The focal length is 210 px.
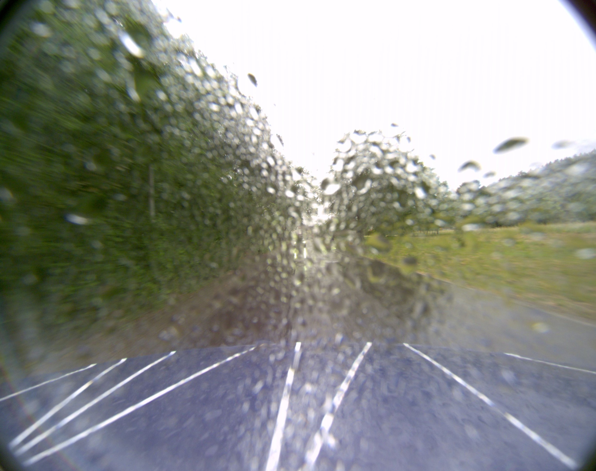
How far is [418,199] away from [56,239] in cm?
3391

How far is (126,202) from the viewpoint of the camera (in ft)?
15.4

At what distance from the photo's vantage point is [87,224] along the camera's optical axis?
2.65 meters

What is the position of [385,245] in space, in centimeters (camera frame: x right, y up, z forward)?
(715, -65, 1742)

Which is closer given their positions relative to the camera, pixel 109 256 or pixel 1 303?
pixel 1 303

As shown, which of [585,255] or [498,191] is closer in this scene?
[585,255]

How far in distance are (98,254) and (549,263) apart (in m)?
10.6

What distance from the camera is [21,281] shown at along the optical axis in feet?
8.14

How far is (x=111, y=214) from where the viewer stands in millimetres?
3439

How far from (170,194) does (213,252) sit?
2401 mm

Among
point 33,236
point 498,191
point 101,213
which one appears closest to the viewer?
point 33,236

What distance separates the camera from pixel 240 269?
9.54 metres

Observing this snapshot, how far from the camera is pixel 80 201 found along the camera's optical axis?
9.64ft

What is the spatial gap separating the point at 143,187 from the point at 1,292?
2750 mm

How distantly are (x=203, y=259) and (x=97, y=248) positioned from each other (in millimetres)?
3289

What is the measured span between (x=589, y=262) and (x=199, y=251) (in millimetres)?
11015

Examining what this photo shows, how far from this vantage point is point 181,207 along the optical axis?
5.64 m

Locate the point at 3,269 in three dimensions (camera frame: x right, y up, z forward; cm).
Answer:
(-322, -34, 228)

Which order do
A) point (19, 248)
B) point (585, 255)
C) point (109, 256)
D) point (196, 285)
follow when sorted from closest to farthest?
1. point (19, 248)
2. point (109, 256)
3. point (196, 285)
4. point (585, 255)

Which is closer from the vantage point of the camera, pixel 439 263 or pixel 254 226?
pixel 439 263

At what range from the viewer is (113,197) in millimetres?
3098

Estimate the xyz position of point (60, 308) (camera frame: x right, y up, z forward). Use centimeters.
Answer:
(-298, -88, 262)

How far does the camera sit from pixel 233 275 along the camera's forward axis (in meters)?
8.49
